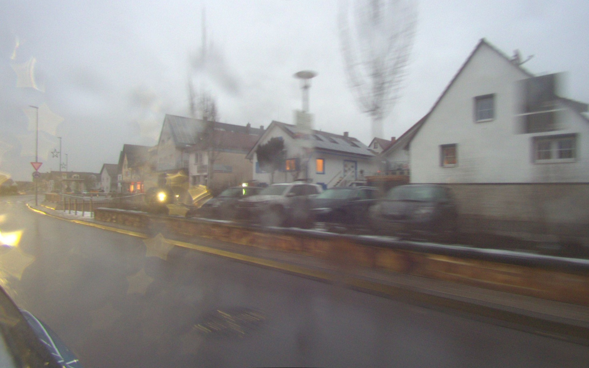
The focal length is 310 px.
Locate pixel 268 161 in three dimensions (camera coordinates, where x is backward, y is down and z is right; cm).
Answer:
(-2755, -185, -196)

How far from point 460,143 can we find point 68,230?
19367 mm

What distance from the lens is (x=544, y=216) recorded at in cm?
426

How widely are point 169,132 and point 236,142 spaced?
39.5 feet

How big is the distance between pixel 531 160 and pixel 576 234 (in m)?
14.1

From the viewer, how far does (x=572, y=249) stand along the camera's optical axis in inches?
152

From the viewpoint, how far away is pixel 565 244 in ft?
13.0

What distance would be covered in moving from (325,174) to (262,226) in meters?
22.5

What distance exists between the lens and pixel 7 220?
53.6 ft

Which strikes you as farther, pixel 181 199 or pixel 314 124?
pixel 181 199

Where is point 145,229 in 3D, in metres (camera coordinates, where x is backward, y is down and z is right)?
(-10.38, 1.55, -4.90)

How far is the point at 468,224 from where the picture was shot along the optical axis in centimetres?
459

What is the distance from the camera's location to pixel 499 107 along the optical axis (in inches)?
636

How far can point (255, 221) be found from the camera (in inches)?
282

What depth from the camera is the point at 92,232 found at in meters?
10.7

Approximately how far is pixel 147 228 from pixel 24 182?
23645 millimetres

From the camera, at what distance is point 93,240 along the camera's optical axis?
8.98 meters

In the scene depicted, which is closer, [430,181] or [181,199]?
[181,199]

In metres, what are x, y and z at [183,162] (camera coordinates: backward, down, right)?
(-44.56, -2.96, -15.46)

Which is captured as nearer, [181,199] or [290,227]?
[290,227]

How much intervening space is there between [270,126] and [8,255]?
24.4 meters

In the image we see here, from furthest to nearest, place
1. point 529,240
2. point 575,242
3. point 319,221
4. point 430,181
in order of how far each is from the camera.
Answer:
point 430,181, point 319,221, point 529,240, point 575,242

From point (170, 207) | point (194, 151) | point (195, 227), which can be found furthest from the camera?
point (194, 151)
